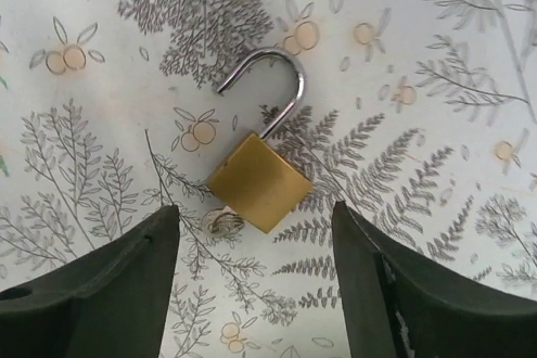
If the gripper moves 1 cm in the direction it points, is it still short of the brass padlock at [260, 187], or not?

Yes.

